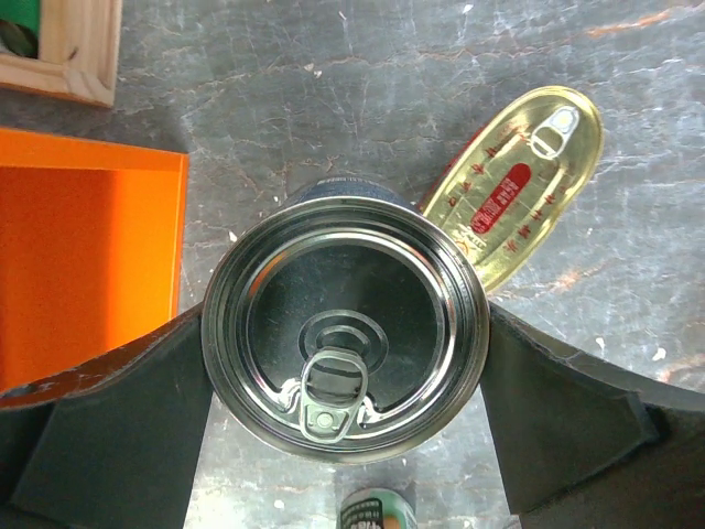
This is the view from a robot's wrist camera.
- Camera-to-can seen at x=346, y=322 range? (Unit: metres)
- 0.130 m.
- For a two-finger grasp, how wide is the can seen at x=346, y=322? (Unit: metres)
- 0.084 m.
